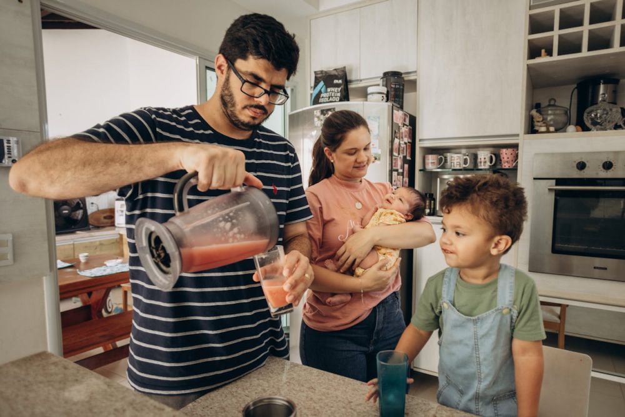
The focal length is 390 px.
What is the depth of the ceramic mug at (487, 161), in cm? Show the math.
Opposite edges: (476, 160), (496, 160)
True size ≈ 13.6 cm
Apparent size = 496 - 476 = 20 px
Depth = focal length · true size / apparent size = 390 · 13.6 / 20 = 265.2 cm
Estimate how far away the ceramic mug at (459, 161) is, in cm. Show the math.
Opposite edges: (449, 161), (469, 161)
True size ≈ 14.3 cm
Apparent size = 469 - 449 = 20 px
Depth = focal length · true size / apparent size = 390 · 14.3 / 20 = 278.9 cm
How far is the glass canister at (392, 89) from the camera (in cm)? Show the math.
Opposite edges: (399, 71), (399, 108)
True size ≈ 27.0 cm
Apparent size = 108 - 71 = 37 px
Depth = focal length · true size / apparent size = 390 · 27.0 / 37 = 284.6 cm
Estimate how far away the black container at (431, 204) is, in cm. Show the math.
Opposite edges: (430, 192), (431, 215)
True size ≈ 17.6 cm
Apparent size = √((431 - 430)² + (215 - 192)²) = 23 px
Depth = focal length · true size / apparent size = 390 · 17.6 / 23 = 298.4 cm
